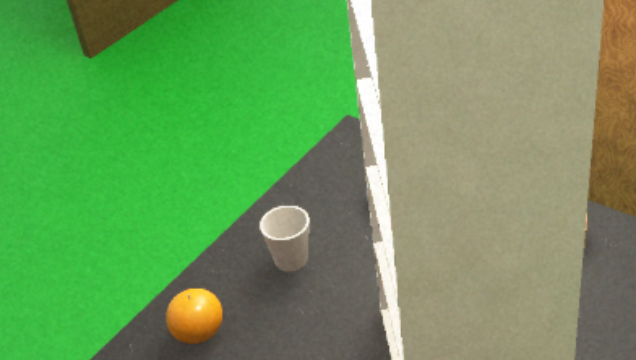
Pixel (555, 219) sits 93.6 centimetres from the camera.
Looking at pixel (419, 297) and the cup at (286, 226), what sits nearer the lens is pixel (419, 297).
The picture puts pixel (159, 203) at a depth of 261.4 centimetres.
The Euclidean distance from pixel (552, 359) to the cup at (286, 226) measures 49.5 centimetres.
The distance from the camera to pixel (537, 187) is 90.4 centimetres.
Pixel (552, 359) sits 108.3 centimetres from the camera.
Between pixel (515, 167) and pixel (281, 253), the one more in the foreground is pixel (515, 167).
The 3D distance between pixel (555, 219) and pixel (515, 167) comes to 8.9 centimetres.
